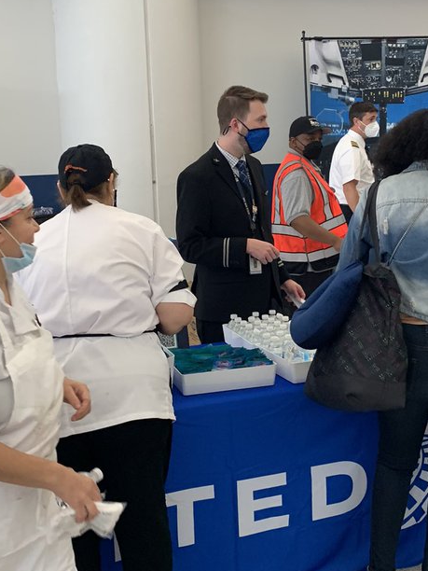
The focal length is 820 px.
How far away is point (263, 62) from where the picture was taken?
20.9 feet

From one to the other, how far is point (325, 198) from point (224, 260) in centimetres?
117

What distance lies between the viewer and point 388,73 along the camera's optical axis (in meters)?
6.50

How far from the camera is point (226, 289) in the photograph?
3224 millimetres

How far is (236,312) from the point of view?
3255 mm

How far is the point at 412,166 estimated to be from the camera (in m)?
2.18

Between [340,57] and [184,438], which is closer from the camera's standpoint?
[184,438]

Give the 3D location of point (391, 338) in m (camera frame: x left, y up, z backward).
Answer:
(-0.46, -0.14, -2.15)

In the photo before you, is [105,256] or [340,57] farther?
[340,57]

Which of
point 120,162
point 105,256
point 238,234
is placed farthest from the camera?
point 120,162

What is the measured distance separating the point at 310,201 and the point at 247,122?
0.95 m

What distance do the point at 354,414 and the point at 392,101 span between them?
4483 millimetres

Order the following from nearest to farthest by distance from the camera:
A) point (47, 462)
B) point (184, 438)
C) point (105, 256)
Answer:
point (47, 462), point (105, 256), point (184, 438)

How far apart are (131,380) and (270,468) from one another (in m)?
0.70

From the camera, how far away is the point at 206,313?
3316mm

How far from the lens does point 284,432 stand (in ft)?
8.22

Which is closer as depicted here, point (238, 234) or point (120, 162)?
point (238, 234)

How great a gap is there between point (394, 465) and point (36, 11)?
15.0 ft

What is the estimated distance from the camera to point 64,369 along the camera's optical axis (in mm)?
1996

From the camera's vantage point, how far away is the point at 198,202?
3077 mm

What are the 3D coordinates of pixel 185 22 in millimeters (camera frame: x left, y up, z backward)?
(203, 1850, -5729)

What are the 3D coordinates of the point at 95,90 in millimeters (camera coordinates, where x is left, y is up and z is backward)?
(814, 1346, -5627)

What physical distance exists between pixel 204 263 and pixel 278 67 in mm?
3706
